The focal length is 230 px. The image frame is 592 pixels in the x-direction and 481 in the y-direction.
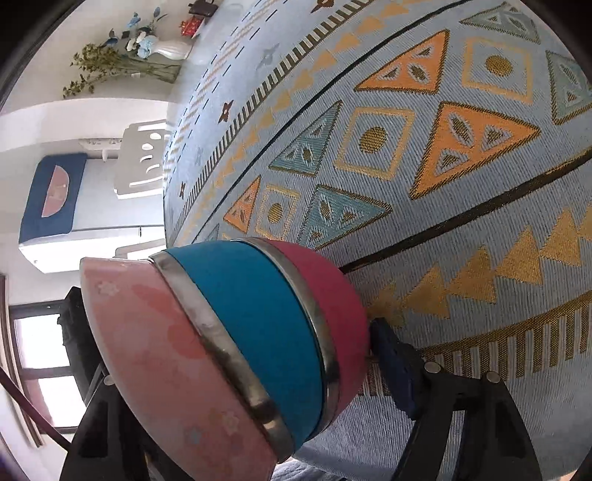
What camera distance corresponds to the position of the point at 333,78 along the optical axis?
0.420 ft

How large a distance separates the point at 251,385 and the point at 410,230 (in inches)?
4.03

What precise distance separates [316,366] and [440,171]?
108mm

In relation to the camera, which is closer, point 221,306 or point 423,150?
point 221,306

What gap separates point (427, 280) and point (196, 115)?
0.460 metres

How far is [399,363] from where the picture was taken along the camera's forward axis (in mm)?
81

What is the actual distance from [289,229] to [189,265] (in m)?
0.107

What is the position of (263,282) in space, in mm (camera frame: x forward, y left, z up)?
(84, 13, -7)

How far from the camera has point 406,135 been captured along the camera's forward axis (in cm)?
10.2

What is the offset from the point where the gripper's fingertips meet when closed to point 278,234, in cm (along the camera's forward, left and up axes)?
(5.6, 1.8, 5.9)

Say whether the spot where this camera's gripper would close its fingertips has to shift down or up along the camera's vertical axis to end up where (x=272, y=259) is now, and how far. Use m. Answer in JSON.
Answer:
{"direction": "up", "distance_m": 0.038}

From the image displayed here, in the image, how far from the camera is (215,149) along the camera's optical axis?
10.68 inches

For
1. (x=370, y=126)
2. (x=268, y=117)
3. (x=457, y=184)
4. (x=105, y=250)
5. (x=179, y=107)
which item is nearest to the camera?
(x=457, y=184)

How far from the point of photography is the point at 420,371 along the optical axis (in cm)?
7.4

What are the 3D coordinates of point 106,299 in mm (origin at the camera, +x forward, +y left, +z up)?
(51, 60, -12)

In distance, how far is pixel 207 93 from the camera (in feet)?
1.009

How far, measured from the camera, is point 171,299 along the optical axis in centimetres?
6.6

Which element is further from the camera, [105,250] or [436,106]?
[105,250]

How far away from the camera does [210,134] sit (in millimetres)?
284

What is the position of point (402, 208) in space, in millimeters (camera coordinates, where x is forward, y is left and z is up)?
(110, -55, 29)

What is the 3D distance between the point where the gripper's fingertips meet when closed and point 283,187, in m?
0.109

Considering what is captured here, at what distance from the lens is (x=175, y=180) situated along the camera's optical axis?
1.409ft

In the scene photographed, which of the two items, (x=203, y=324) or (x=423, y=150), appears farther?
(x=423, y=150)

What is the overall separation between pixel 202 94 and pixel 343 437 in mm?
558

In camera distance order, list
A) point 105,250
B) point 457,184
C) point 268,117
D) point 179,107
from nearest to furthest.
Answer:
1. point 457,184
2. point 268,117
3. point 179,107
4. point 105,250

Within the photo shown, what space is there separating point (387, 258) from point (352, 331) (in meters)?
0.048

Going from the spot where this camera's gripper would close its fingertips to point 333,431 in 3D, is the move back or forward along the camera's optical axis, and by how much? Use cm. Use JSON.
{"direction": "forward", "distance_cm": 2.7}
